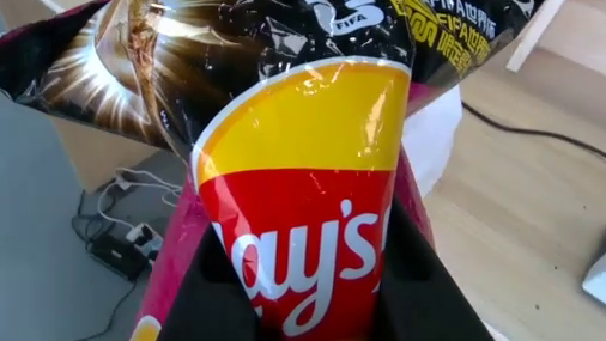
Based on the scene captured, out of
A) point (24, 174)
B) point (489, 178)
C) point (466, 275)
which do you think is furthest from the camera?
point (24, 174)

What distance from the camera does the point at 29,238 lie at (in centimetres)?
137.9

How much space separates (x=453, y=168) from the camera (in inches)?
19.22

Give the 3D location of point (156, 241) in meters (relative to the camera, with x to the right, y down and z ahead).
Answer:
(-0.538, 0.260, 1.399)

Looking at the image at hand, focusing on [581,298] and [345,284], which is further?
[581,298]

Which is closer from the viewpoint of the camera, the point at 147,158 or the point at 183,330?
the point at 183,330

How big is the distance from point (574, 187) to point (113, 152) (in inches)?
59.21

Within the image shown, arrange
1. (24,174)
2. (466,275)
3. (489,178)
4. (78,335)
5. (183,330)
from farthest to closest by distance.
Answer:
(24,174)
(78,335)
(489,178)
(466,275)
(183,330)

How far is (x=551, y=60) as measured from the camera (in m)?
0.68

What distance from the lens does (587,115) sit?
59.6 centimetres

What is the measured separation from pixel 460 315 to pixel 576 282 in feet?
1.40

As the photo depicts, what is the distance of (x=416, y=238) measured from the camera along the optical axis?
0.09 m

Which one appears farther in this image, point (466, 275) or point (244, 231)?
point (466, 275)

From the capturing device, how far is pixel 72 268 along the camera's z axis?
1.33m

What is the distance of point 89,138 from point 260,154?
1.55m

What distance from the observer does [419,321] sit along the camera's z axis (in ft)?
0.23

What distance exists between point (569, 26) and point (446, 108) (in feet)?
1.08

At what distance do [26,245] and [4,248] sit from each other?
0.261ft

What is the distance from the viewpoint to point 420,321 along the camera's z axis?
0.231 ft

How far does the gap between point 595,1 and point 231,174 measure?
732mm

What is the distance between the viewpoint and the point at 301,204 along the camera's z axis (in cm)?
7.0

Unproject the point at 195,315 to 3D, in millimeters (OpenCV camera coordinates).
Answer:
(-20, 27, 71)

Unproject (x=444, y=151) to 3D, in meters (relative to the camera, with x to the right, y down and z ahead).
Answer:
(0.152, -0.020, 0.434)
